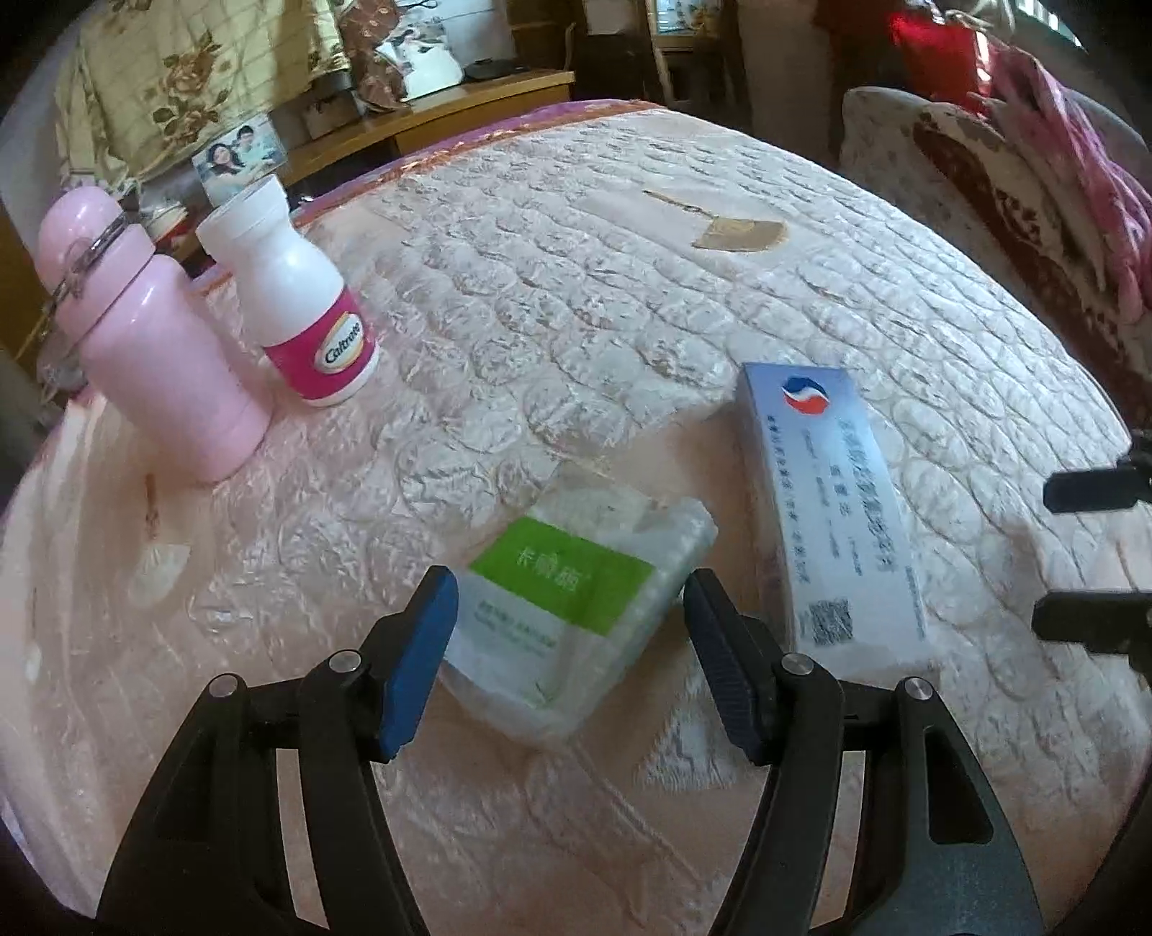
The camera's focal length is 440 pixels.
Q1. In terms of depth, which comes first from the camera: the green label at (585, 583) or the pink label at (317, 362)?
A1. The green label sits closer.

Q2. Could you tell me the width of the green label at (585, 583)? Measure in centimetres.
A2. I'd say 2.2 cm.

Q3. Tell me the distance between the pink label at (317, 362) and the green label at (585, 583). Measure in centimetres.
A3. 14.5 cm

